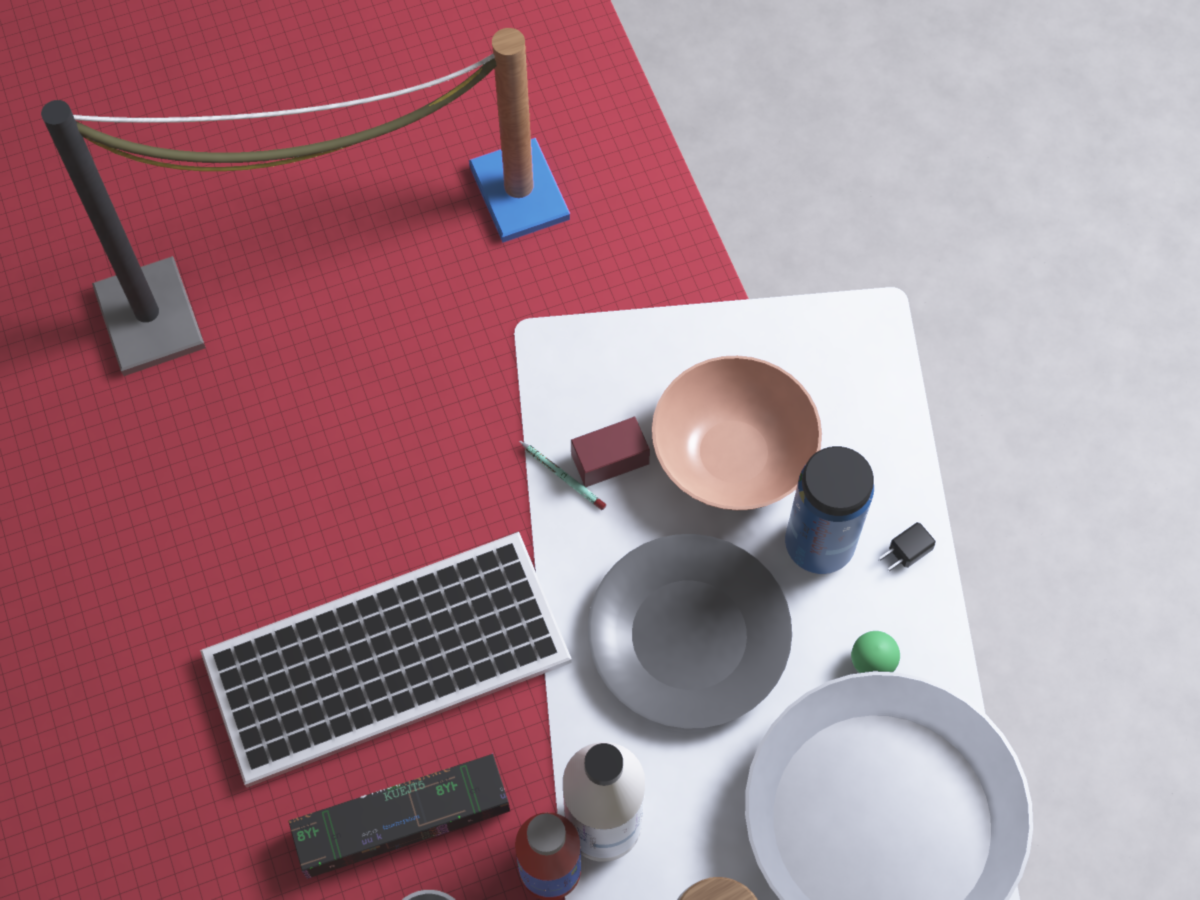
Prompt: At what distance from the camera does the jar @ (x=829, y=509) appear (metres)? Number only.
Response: 1.59

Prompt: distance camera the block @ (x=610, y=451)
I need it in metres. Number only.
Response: 1.73

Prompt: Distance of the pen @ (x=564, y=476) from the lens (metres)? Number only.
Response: 1.75

